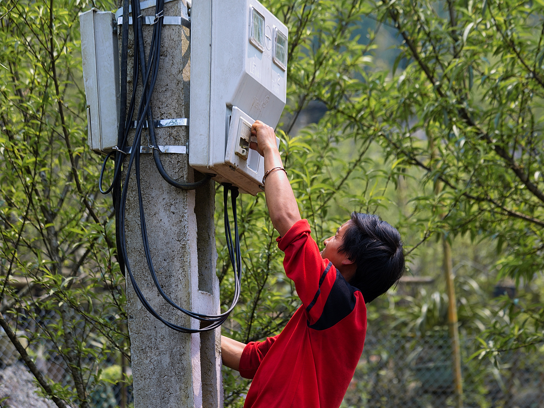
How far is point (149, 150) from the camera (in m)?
5.552
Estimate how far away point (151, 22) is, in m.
5.573
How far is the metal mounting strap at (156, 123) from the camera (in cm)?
556.5
